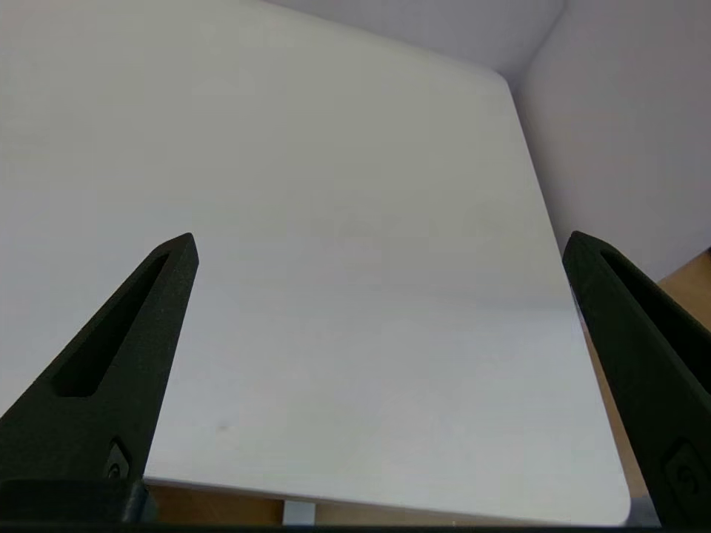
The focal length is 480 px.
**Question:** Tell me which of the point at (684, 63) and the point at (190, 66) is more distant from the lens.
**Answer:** point at (190, 66)

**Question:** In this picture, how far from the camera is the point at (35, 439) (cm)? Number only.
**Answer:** 6.6

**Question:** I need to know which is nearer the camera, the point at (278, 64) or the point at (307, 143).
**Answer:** point at (307, 143)

